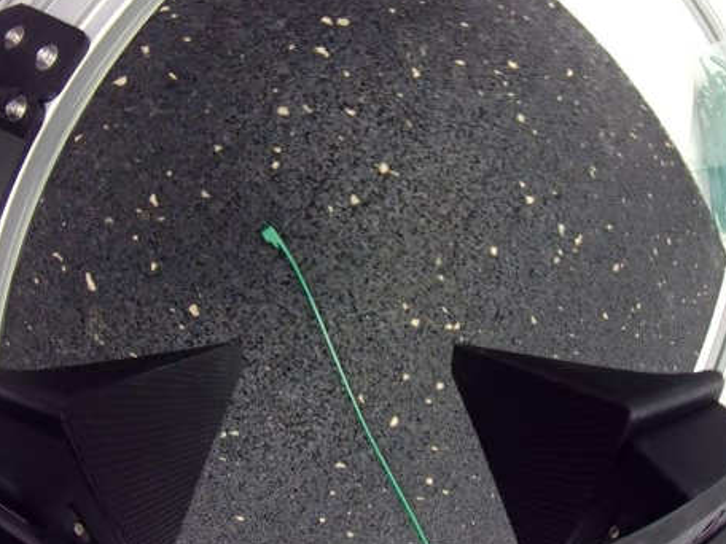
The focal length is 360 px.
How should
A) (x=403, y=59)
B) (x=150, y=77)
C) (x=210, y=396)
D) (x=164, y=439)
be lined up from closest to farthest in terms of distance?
(x=164, y=439) < (x=210, y=396) < (x=150, y=77) < (x=403, y=59)

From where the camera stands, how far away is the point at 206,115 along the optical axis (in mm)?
152

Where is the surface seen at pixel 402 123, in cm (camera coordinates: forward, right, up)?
(17.4, 2.0, 7.6)

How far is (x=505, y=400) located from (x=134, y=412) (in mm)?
89

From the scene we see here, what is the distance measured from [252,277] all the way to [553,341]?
0.619 ft

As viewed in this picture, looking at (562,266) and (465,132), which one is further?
(562,266)

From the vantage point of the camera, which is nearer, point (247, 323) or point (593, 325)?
point (247, 323)

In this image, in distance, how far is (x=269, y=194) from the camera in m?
0.164

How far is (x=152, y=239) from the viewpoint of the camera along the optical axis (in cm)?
15.3

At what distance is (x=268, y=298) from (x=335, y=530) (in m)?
0.164

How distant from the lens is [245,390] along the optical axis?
17.3 cm

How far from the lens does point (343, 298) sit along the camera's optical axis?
0.178 m

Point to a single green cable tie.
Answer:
(335, 357)

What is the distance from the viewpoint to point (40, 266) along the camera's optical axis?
13.8cm

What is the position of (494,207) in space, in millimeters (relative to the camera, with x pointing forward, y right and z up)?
(191, 73, 35)

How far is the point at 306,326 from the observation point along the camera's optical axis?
6.91 inches

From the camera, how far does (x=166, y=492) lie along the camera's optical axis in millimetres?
69

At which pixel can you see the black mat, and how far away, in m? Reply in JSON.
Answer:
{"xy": [494, 134], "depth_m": 0.186}

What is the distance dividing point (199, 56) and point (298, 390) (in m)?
0.181
